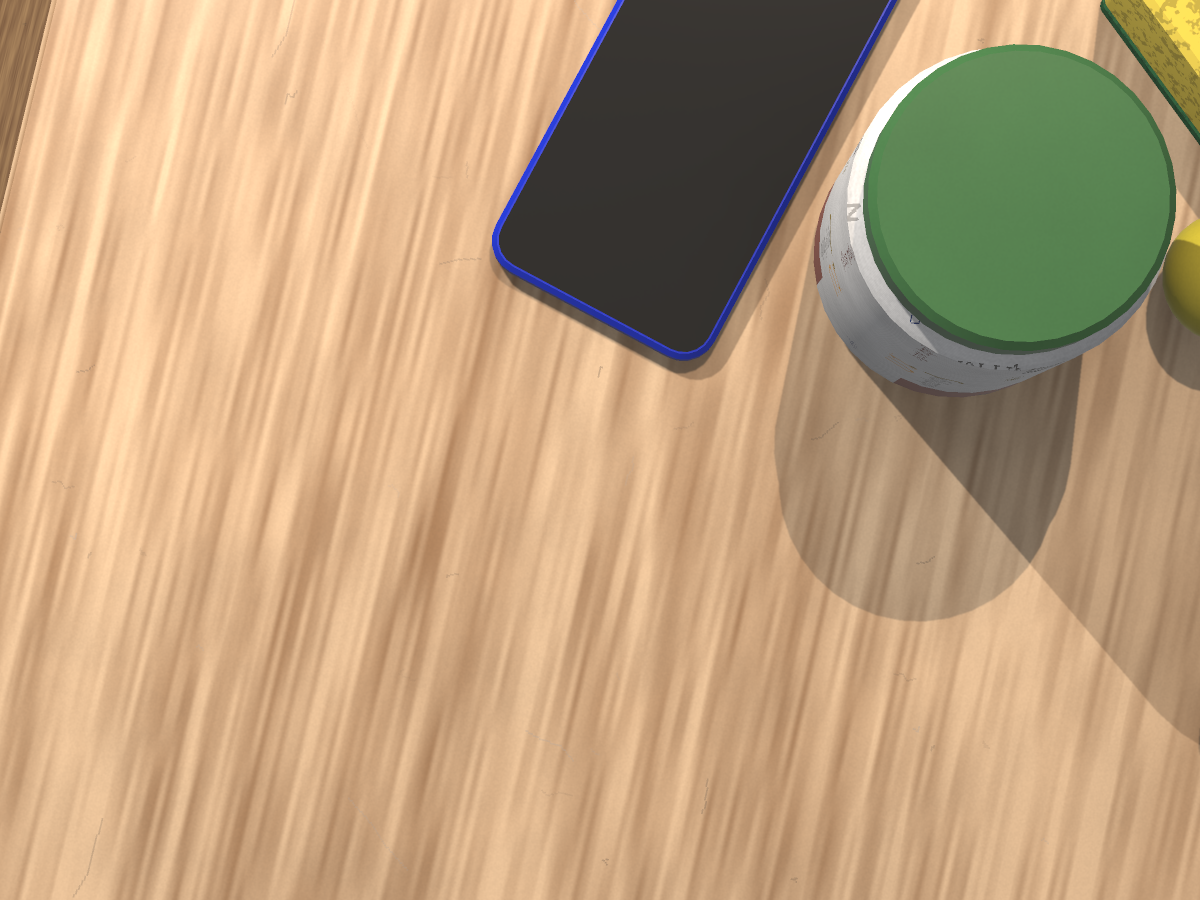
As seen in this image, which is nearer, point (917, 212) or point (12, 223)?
point (917, 212)

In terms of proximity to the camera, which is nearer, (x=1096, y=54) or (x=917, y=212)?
(x=917, y=212)

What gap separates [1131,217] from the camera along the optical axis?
0.594 m

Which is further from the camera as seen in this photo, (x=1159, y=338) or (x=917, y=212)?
(x=1159, y=338)

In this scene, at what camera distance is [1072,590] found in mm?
709

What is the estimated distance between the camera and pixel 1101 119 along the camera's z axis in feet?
1.953

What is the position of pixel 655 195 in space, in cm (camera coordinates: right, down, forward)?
(1.6, -7.2, 70.6)

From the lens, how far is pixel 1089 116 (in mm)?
595

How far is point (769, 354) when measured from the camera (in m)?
0.712

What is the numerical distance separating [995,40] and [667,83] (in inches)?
3.79

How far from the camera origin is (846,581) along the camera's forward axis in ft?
2.327

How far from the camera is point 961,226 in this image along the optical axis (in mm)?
594

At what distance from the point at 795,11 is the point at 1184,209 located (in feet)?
0.411

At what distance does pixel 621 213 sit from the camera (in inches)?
27.80

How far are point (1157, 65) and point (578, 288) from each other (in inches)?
6.90

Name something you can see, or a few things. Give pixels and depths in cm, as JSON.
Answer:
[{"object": "jar", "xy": [995, 221], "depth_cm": 59.4}]

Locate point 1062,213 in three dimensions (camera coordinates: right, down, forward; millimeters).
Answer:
(110, -56, 594)

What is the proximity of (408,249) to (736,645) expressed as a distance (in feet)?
0.482
